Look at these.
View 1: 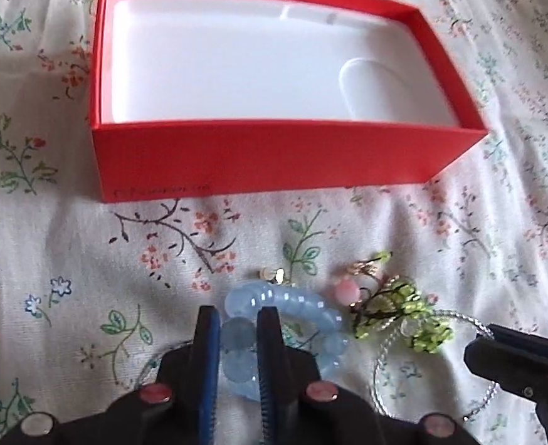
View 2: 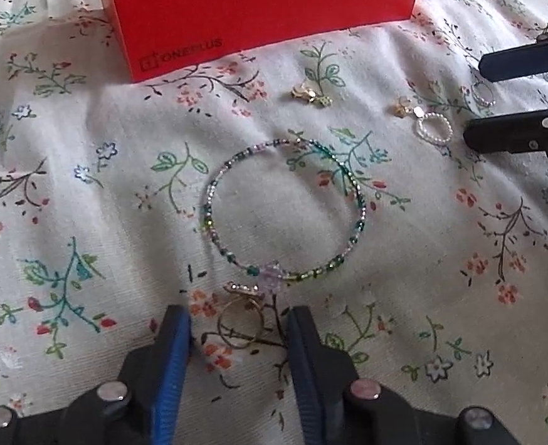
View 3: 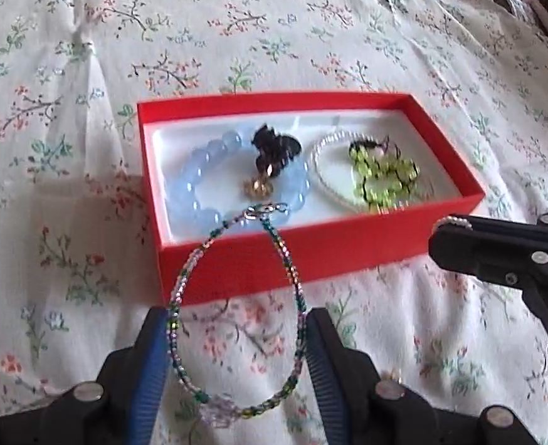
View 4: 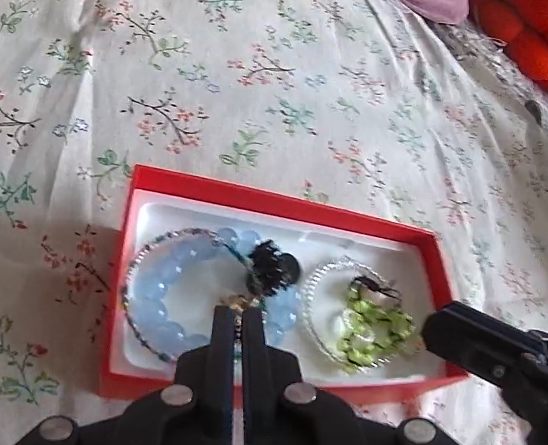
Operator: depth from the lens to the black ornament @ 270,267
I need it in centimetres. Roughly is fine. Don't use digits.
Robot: Sixteen centimetres.
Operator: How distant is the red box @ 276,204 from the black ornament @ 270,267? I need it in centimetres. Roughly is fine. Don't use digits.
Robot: Four centimetres.
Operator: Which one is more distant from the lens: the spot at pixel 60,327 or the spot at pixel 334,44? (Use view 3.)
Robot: The spot at pixel 334,44.
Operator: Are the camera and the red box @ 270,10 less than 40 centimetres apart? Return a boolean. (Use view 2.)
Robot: True
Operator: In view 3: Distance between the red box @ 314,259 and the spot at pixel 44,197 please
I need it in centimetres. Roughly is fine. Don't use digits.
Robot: Sixteen centimetres.
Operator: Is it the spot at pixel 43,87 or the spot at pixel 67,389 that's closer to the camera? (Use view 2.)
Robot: The spot at pixel 67,389.
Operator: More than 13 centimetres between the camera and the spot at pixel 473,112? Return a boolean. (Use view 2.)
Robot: True
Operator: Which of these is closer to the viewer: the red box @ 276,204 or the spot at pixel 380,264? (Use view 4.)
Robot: The red box @ 276,204.
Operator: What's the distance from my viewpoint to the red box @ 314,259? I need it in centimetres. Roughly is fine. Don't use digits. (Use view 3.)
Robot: Nineteen centimetres.
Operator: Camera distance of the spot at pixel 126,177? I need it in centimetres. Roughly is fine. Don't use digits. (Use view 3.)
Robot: Twenty-two centimetres.
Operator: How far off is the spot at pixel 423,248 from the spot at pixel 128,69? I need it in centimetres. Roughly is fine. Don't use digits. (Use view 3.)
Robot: Twenty-five centimetres.
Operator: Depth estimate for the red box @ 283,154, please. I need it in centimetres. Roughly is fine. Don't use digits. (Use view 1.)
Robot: Fifteen centimetres.
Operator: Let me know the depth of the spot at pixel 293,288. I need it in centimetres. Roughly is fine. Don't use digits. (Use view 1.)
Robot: Seventeen centimetres.
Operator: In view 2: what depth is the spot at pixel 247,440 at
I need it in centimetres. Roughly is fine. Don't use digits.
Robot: Ten centimetres.
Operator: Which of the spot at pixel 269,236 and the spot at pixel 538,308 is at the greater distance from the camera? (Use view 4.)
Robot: The spot at pixel 538,308.
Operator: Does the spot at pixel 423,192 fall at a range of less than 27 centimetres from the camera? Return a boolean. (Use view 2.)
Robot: True
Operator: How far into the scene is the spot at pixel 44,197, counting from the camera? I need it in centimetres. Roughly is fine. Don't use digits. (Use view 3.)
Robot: Nineteen centimetres.
